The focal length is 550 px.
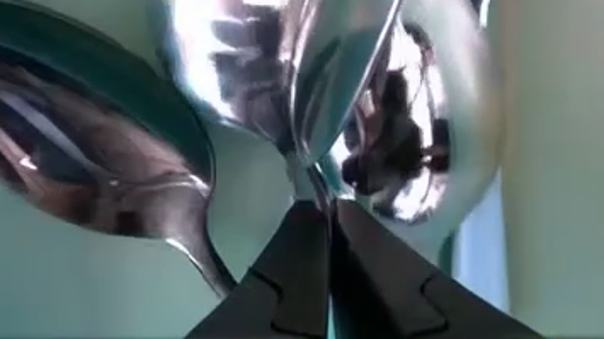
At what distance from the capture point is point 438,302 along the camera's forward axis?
68mm

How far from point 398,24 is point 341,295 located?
0.051 meters

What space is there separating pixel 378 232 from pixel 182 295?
2.57 inches

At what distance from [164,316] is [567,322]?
111 mm

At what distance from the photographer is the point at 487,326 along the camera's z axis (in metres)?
0.063

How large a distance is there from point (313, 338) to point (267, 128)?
5.8 centimetres

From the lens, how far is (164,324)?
5.50 inches

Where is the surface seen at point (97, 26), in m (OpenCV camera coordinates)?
(-0.042, -0.029, 0.110)

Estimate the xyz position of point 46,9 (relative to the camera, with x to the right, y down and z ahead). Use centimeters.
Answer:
(-5.1, -3.2, 10.5)

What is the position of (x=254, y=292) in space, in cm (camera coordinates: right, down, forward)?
(-0.6, 1.5, 6.9)

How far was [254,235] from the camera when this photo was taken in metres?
0.130

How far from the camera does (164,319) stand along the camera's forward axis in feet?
0.456

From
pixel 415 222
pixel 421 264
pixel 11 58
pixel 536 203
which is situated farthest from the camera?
pixel 536 203

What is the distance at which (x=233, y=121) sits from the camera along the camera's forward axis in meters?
0.111

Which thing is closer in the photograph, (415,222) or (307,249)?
(307,249)

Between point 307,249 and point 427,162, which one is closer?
point 307,249

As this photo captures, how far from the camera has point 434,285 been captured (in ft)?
0.239

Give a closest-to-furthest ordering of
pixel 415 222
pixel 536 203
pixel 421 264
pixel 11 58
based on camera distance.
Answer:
1. pixel 421 264
2. pixel 11 58
3. pixel 415 222
4. pixel 536 203

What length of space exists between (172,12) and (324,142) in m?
0.039

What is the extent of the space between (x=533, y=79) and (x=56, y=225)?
0.116 meters

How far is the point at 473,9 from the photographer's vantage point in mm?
108

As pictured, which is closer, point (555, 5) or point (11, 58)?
point (11, 58)

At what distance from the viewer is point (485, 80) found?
0.374 ft
